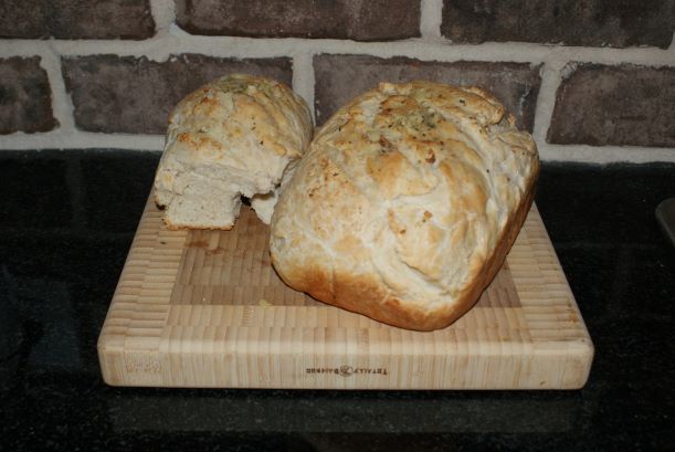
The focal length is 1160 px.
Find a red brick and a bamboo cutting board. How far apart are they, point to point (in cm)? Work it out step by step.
Red brick: at (147, 87), depth ≈ 106.3 cm
Bamboo cutting board: at (324, 343), depth ≈ 78.1 cm
Difference across the image ≈ 26.3 cm
Depth difference = 106.3 - 78.1 = 28.2 cm
Total distance = sqrt(difference across the image^2 + depth difference^2) = sqrt(26.3^2 + 28.2^2) = 38.6 cm
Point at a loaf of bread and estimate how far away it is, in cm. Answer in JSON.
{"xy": [407, 203], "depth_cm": 76.6}
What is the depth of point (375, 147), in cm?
79.2
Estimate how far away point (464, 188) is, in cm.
77.3
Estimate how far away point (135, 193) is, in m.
1.022
